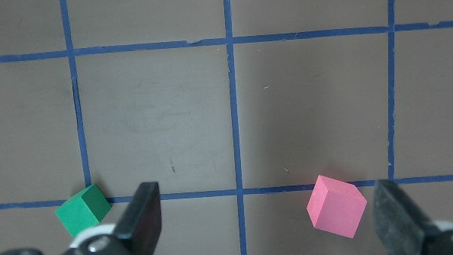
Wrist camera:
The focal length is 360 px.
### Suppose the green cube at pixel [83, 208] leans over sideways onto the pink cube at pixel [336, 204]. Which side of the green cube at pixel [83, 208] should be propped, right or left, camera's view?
Right.

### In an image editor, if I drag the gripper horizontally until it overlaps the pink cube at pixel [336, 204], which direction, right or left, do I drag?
Right.

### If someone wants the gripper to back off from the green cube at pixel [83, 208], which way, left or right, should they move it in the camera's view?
Right.

